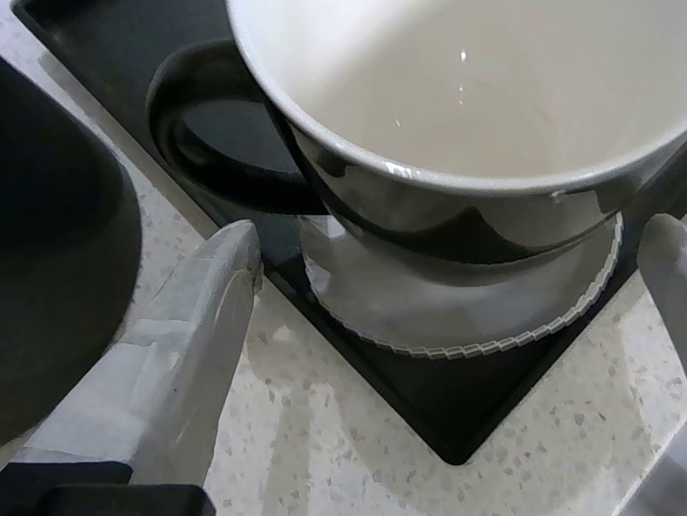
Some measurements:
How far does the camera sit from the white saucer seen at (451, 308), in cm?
16.2
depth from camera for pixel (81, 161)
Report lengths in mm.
183
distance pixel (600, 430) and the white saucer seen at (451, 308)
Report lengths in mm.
60
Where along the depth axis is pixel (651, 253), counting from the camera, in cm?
11.5
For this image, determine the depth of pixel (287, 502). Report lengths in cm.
16.4
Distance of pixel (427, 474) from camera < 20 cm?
yes
